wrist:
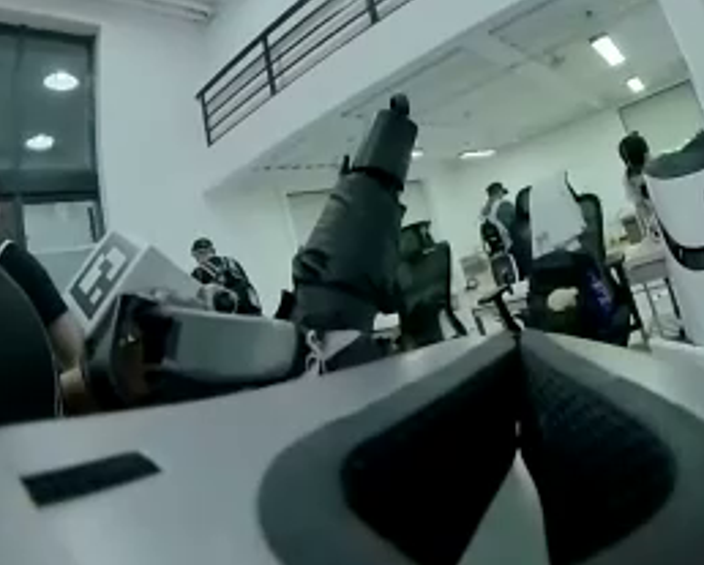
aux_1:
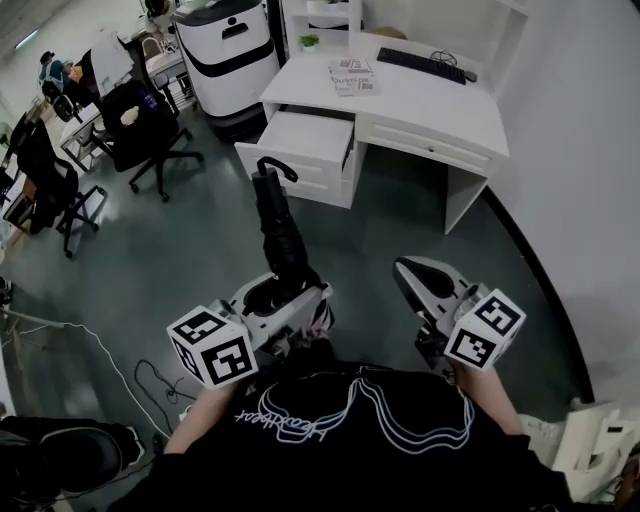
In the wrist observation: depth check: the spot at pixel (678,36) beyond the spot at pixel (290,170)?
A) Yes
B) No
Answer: B
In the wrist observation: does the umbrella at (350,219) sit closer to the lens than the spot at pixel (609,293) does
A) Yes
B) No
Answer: A
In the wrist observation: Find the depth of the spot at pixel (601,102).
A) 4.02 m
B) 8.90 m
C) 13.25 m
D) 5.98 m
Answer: A
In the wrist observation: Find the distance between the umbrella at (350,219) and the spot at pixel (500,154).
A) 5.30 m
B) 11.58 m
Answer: A
